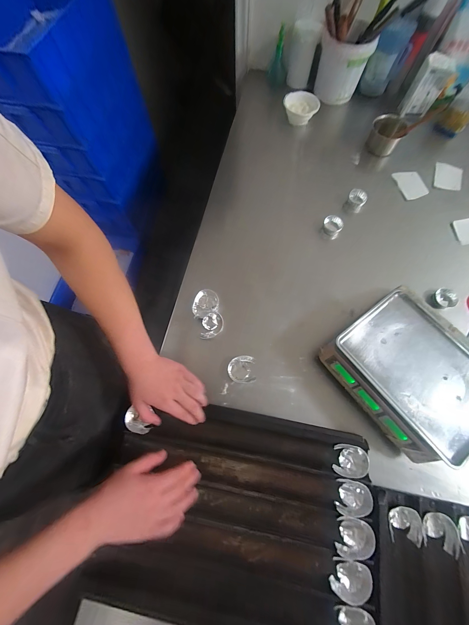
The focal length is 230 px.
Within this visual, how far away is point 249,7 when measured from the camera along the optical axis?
894 millimetres

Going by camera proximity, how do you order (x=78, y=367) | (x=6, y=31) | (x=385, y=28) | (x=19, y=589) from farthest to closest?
(x=6, y=31) > (x=385, y=28) > (x=78, y=367) > (x=19, y=589)

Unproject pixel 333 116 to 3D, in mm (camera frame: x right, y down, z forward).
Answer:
(443, -875, 1044)

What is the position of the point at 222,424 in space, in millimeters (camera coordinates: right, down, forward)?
(-30, 282, 589)

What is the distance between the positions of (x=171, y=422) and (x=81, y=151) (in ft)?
4.047

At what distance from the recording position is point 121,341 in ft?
1.377

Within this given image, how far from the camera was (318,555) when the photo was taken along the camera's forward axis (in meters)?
0.507

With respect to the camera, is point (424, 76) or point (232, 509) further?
point (424, 76)

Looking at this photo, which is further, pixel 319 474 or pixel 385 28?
pixel 385 28

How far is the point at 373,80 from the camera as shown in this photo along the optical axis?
3.450ft

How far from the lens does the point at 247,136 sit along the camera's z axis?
1365 mm

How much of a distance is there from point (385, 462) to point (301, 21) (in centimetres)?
145.1

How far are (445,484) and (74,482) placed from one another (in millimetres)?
897

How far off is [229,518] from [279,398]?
0.289 m

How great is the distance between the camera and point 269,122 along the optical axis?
1.203 m

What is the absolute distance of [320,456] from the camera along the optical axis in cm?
57.7

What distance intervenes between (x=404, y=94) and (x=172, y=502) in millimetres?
1827

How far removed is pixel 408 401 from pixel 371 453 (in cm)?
17.6

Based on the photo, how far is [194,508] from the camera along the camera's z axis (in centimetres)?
54.2

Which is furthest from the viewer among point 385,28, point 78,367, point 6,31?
point 6,31

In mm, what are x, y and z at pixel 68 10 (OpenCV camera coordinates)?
(-708, -1289, 1002)

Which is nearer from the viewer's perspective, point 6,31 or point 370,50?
point 370,50

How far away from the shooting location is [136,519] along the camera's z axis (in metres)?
0.389
